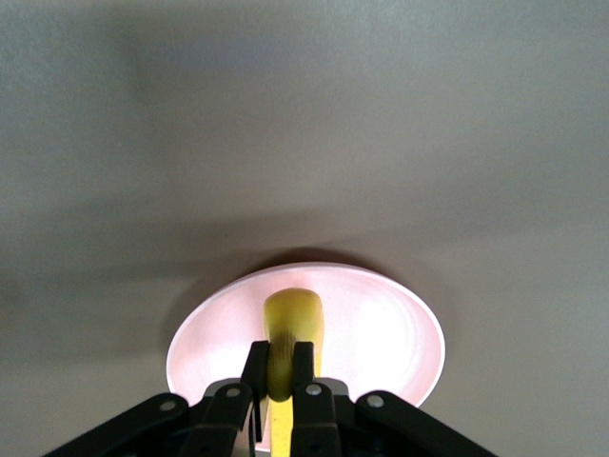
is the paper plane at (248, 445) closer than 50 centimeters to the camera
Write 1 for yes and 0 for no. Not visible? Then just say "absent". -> absent
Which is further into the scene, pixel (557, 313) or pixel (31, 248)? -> pixel (557, 313)
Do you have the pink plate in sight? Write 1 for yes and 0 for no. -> 1
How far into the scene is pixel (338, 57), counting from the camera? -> around 18 centimeters
